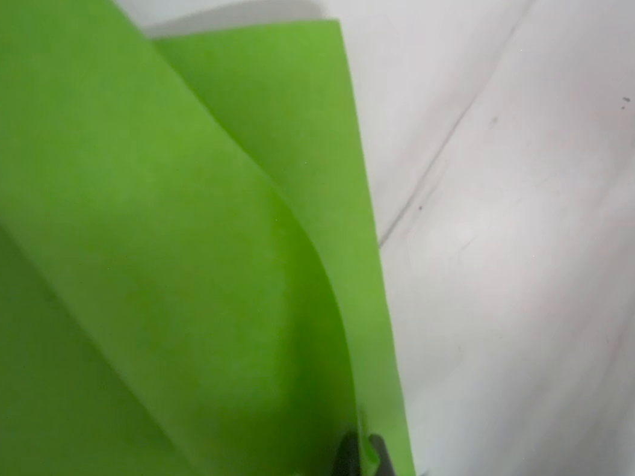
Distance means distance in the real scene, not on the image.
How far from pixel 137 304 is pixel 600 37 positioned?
0.453ft

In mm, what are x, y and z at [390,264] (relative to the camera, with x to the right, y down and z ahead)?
(18, 6, 94)

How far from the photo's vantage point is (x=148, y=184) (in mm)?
74

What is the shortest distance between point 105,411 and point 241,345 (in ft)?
0.08

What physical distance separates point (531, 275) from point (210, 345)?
88mm

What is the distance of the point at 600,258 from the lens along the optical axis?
122 mm

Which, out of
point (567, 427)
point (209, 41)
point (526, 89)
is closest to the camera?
point (209, 41)

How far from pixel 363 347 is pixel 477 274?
0.04m

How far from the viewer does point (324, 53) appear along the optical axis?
8.0cm

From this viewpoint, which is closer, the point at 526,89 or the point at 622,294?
the point at 526,89

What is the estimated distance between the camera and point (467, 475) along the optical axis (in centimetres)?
11.4

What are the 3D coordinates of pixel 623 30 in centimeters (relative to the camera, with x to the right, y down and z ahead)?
(9.4, -6.0, 11.4)

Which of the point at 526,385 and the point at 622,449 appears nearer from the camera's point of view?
the point at 526,385

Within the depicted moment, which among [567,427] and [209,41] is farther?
[567,427]

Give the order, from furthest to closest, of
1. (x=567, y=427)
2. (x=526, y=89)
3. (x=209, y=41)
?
(x=567, y=427) > (x=526, y=89) > (x=209, y=41)

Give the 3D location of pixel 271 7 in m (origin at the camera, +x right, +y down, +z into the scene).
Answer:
(-0.008, -0.040, 0.076)

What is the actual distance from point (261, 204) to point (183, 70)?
0.03 meters

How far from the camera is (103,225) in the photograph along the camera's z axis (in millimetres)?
73

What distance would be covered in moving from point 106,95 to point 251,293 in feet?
0.13

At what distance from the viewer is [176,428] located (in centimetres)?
8.2

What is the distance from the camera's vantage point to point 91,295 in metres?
0.07

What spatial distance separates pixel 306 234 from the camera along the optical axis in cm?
8.6

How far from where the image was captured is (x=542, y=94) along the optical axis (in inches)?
4.07
